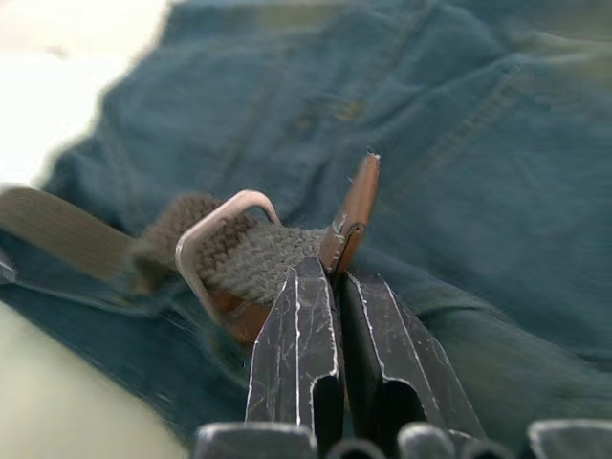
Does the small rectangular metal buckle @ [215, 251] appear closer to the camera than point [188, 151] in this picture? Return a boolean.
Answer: true
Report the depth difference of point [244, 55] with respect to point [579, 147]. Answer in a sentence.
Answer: Point [244, 55] sits 113 millimetres further back.
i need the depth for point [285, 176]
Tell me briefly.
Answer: Looks like 221 millimetres.
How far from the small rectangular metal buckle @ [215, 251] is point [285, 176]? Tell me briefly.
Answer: Somewhere around 96 millimetres.
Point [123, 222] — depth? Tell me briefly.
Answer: About 230 millimetres from the camera.
